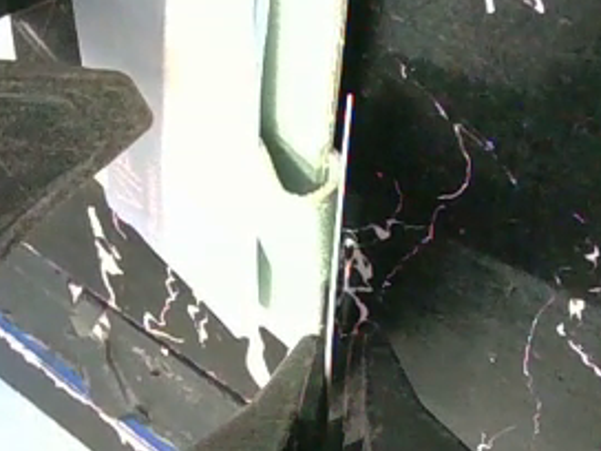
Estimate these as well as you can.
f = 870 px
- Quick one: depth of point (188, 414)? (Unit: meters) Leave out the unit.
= 0.31
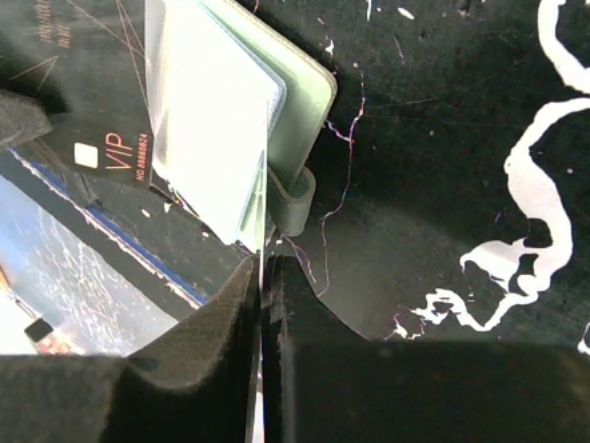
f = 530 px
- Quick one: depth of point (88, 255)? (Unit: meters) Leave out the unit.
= 0.40
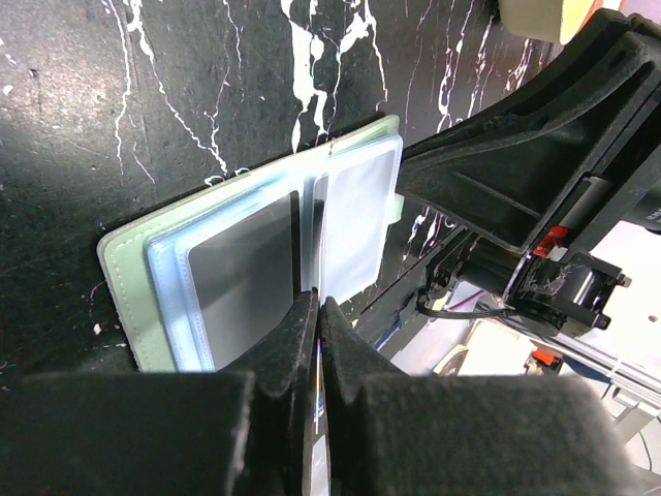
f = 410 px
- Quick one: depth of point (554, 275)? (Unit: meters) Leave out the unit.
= 0.40
